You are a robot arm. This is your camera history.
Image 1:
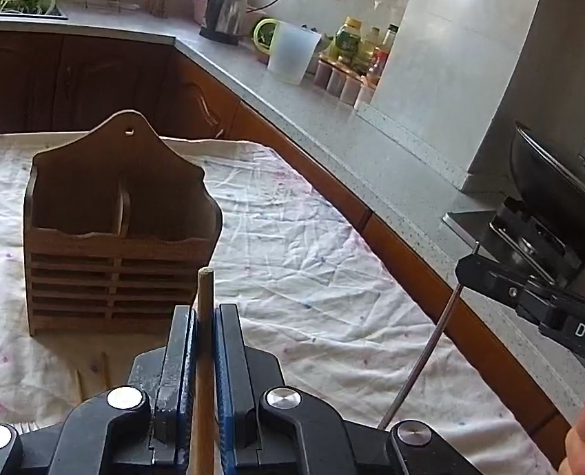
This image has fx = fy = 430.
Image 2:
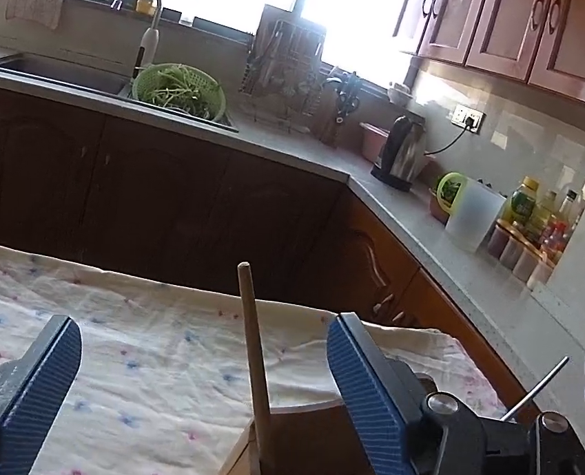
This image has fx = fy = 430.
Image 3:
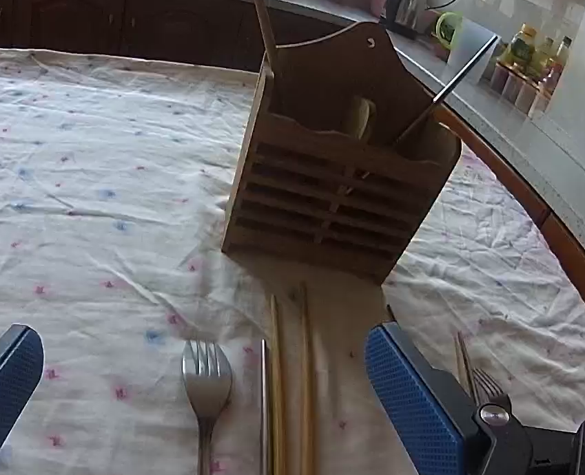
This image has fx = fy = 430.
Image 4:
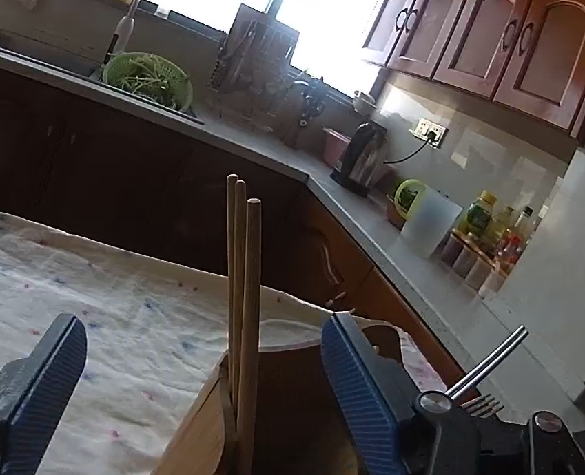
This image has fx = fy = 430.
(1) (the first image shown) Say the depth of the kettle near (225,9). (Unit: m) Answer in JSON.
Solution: {"estimate_m": 1.313}
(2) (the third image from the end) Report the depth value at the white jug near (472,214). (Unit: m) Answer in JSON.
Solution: {"estimate_m": 1.031}
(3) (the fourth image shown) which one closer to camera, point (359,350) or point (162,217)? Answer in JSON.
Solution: {"estimate": "point (359,350)"}
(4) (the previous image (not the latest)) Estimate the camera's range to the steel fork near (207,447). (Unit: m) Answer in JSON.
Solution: {"estimate_m": 0.203}
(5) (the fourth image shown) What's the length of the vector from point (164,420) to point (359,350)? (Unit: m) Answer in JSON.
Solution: {"estimate_m": 0.263}
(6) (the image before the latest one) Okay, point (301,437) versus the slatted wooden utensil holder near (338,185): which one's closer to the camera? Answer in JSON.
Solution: {"estimate": "point (301,437)"}
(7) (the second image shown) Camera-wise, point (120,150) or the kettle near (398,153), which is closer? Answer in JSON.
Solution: {"estimate": "point (120,150)"}
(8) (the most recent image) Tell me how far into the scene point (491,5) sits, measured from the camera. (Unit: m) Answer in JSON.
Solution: {"estimate_m": 1.125}
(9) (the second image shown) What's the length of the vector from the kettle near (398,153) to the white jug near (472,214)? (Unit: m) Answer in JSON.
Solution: {"estimate_m": 0.397}
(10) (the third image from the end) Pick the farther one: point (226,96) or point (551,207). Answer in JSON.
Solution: {"estimate": "point (226,96)"}
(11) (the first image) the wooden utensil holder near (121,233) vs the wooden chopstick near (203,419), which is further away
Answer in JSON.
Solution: {"estimate": "wooden utensil holder"}
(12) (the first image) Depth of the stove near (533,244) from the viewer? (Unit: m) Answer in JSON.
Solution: {"estimate_m": 0.708}
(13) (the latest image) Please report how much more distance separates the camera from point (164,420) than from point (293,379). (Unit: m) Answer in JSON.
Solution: {"estimate_m": 0.095}
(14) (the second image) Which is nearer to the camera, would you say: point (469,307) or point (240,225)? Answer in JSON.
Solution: {"estimate": "point (469,307)"}
